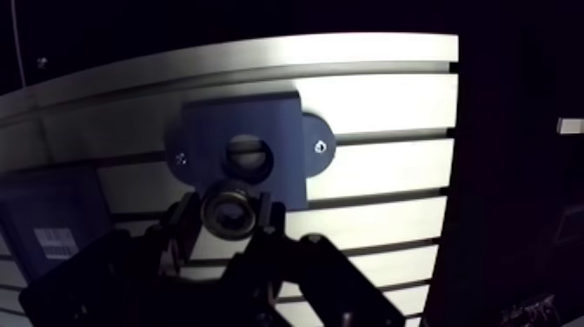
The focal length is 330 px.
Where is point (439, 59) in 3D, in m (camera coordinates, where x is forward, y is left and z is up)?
(0.208, -0.106, 0.080)

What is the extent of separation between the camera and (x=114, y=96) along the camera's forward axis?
220 millimetres

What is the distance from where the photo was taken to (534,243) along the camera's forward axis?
4.180 ft

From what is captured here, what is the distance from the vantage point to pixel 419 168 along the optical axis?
0.242 meters

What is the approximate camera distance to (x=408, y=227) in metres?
0.264

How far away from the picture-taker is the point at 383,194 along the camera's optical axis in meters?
0.261

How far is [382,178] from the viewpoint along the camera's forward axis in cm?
24.5

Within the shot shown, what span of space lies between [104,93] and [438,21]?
0.247m

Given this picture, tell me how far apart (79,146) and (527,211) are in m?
1.557

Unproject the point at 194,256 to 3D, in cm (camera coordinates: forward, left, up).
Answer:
(27.0, 8.0, -7.1)

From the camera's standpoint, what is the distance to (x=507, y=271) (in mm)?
1339

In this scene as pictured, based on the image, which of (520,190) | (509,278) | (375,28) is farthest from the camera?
(509,278)

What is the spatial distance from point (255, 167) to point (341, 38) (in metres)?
0.105

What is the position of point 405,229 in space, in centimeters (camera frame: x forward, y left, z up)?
(26.4, -9.8, -4.7)

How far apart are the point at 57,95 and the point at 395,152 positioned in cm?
26.5

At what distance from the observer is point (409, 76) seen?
0.704ft

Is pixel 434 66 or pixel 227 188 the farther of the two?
pixel 434 66

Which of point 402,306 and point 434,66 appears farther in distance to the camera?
point 402,306

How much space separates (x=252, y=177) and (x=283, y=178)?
0.073 ft

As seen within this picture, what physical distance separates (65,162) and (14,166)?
2.70 inches

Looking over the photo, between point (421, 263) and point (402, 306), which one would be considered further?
point (402, 306)

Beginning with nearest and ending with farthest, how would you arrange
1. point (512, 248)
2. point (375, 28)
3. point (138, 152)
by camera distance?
point (375, 28)
point (138, 152)
point (512, 248)
